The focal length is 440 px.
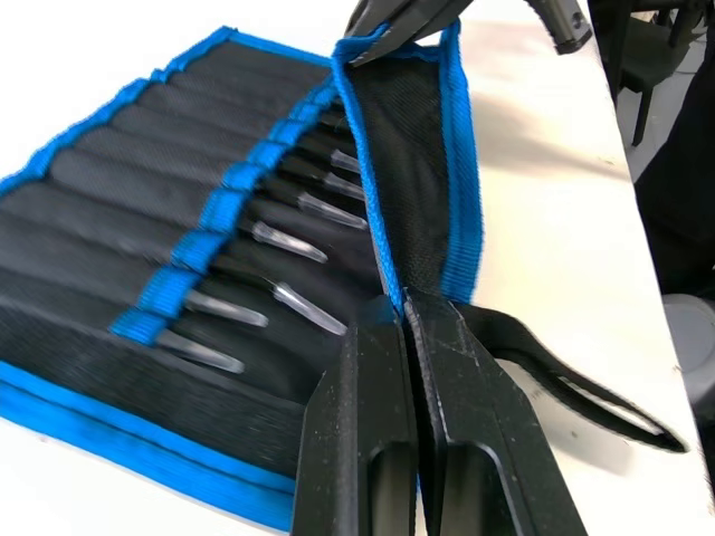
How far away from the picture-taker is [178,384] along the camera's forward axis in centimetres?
12.2

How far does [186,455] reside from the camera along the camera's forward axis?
111 millimetres

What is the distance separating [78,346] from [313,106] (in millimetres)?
145

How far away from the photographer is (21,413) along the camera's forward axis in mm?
113

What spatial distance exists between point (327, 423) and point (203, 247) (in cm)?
10.8

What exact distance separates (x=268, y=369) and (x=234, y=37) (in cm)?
20.5

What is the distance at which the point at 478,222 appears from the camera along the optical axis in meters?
0.14

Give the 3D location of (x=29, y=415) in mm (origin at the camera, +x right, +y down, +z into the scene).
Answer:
(-85, 38, 113)

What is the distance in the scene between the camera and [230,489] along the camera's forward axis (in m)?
0.11

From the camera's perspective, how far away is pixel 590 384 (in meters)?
0.12

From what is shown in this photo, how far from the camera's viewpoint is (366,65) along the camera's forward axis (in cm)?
17.2

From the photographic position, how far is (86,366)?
12.3 centimetres

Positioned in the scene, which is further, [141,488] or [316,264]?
[316,264]

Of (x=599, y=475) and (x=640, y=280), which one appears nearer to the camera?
(x=599, y=475)

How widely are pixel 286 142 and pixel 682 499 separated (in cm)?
18.4

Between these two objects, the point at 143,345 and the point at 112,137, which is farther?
the point at 112,137

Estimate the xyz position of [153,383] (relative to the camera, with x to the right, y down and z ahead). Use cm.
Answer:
(-5.7, 3.2, 12.1)

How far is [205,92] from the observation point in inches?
8.38

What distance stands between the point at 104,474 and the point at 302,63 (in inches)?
8.26

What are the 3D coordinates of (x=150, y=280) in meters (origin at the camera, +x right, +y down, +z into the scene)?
(-0.068, 0.004, 0.143)
